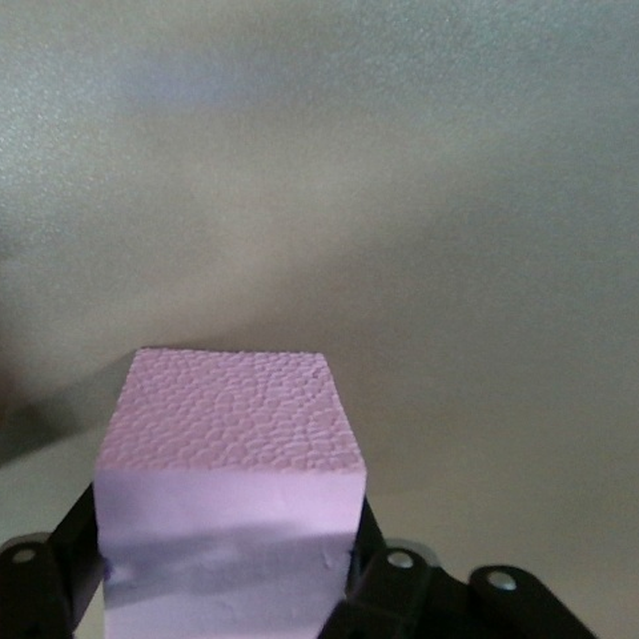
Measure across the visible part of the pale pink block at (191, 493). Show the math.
Actual span ~ 5.8 cm
Edge pixels: (96, 493), (362, 493)
Apparent span = 362 - 96 = 266 px
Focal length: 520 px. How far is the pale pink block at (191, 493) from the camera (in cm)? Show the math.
Distance from the camera = focal length * actual span / apparent span = 520 * 5.8 / 266 = 11.3 cm
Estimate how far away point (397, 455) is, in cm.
18.3
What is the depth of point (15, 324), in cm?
15.9
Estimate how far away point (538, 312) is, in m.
0.165
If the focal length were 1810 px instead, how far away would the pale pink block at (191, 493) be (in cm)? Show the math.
Distance from the camera = focal length * actual span / apparent span = 1810 * 5.8 / 266 = 39.5 cm
